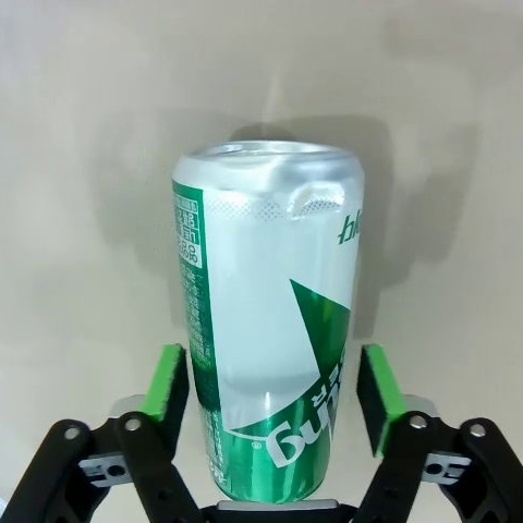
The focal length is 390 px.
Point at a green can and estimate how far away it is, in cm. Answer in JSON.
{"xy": [265, 293], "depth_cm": 9.7}
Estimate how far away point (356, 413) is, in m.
0.181
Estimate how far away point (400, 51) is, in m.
0.114
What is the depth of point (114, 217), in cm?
14.3
